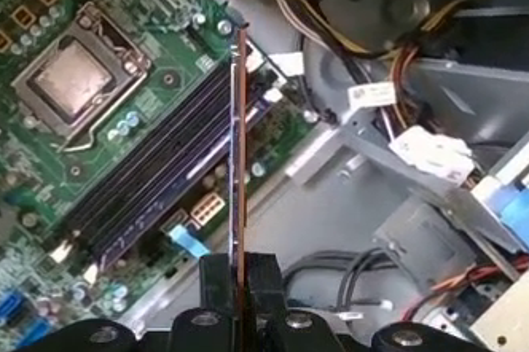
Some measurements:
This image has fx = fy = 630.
Calculate the distance from the motherboard located at 11,118 to the square processor socket located at 88,69. I need it in millimeters. Leave out the unit.
53
Can the hand, opened 200 mm, get around the square processor socket located at 88,69?
yep
From this vantage point, how far off is the motherboard, in millimeters? Leave out the unit.
358
